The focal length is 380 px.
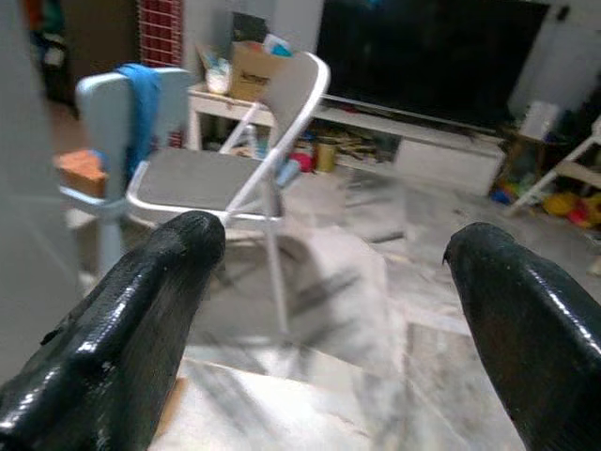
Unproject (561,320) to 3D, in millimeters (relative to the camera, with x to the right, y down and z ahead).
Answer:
(43, 17, 63)

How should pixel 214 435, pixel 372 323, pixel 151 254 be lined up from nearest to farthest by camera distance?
pixel 151 254 → pixel 214 435 → pixel 372 323

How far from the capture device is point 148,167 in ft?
3.404

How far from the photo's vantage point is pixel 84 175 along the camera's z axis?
1.068m

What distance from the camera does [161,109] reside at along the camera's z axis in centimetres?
107.8

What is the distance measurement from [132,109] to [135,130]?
55 mm

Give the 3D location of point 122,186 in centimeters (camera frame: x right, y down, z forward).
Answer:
(-50.1, -9.5, 108.1)

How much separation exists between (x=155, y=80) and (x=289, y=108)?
0.378 metres

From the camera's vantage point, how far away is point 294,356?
1.077m

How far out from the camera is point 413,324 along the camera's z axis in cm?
125.8

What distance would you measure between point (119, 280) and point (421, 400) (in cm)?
112.0

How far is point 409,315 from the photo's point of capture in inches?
50.81

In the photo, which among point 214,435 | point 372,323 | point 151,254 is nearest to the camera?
point 151,254

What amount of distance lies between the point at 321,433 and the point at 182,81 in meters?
1.034

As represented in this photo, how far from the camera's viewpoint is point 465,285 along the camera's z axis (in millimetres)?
93

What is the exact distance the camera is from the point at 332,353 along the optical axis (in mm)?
1106

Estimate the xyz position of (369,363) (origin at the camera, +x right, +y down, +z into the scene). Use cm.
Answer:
(20.0, 41.1, 109.6)

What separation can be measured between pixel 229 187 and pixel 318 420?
62.8cm

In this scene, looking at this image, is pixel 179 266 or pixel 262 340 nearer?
pixel 179 266

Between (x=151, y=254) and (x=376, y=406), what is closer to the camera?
(x=151, y=254)

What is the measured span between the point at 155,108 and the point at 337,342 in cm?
84.3

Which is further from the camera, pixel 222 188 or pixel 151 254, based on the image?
pixel 222 188

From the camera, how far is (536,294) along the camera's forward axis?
6.8 cm
